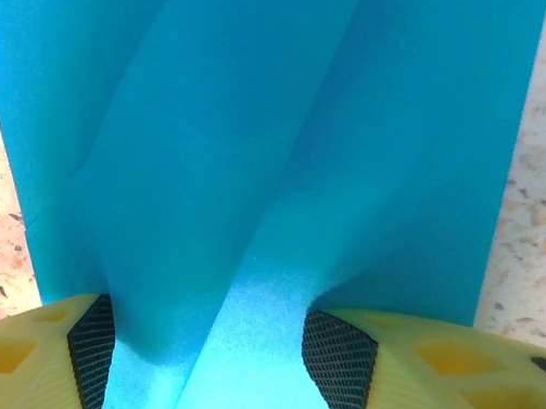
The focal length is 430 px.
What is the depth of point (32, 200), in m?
0.095
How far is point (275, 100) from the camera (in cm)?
7.2
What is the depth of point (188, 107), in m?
0.076
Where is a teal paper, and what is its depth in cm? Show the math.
Location: (226, 168)
Endpoints: (8, 154), (511, 150)
Size in pixels = √((511 − 8)² + (154 − 150)²) = 503 px
Actual size ≈ 9.5 cm
Distance = focal length × actual size ÷ size in pixels = 430 × 9.5 ÷ 503 = 8.1 cm
